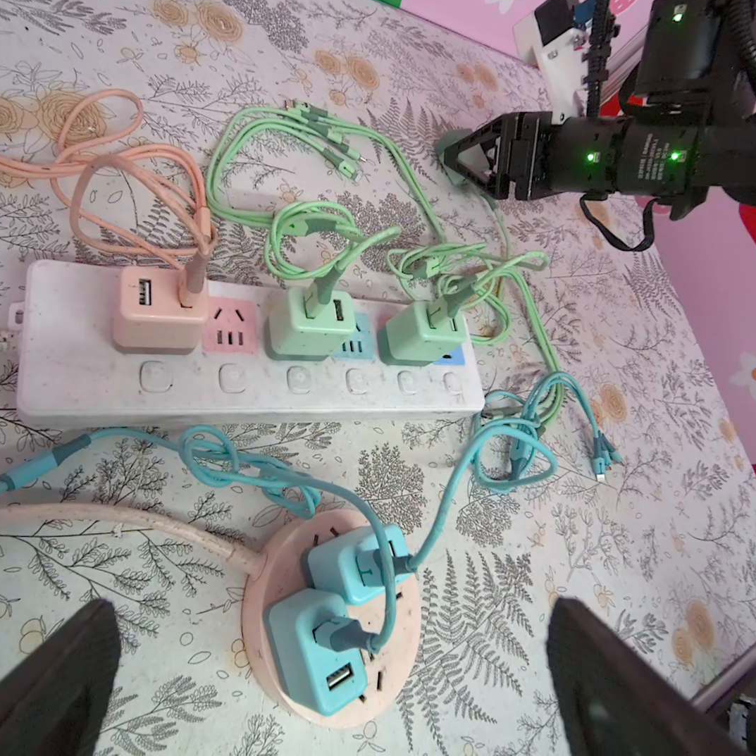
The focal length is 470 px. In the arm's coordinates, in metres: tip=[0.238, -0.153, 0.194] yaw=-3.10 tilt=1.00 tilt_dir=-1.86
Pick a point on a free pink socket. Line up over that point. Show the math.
Free pink socket: pixel (232, 331)
Spot straight below the gripper: (166, 613)
Error right in the image ≈ 0.011 m
Error up in the image ≈ 0.140 m
Image right, in the arm's axes = (cos(yaw), sin(yaw)) = (cos(-3.10), sin(-3.10)) = (-0.999, -0.042)
Image up, in the arm's axes = (-sin(yaw), cos(yaw)) = (0.042, -0.999)
Move = error right × image right + error up × image up = 0.011 × (-0.999, -0.042) + 0.140 × (0.042, -0.999) = (-0.005, -0.140) m
New position = tip + move = (0.238, -0.153) + (-0.005, -0.140) = (0.233, -0.293) m
Length of the move = √((-0.005)² + (-0.140)²) = 0.140 m
Lined up before moving (within 0.02 m)? 0.140 ≥ 0.02, so no
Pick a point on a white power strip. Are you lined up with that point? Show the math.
White power strip: pixel (86, 384)
Spot straight below the gripper: (166, 613)
Error right in the image ≈ -0.058 m
Error up in the image ≈ 0.095 m
Image right, in the arm's axes = (cos(yaw), sin(yaw)) = (cos(-3.10), sin(-3.10)) = (-0.999, -0.042)
Image up, in the arm's axes = (-sin(yaw), cos(yaw)) = (0.042, -0.999)
Move = error right × image right + error up × image up = -0.058 × (-0.999, -0.042) + 0.095 × (0.042, -0.999) = (0.062, -0.092) m
New position = tip + move = (0.238, -0.153) + (0.062, -0.092) = (0.300, -0.245) m
Length of the move = √(0.062² + (-0.092)²) = 0.111 m
Lined up (within 0.02 m)? 0.111 ≥ 0.02, so no
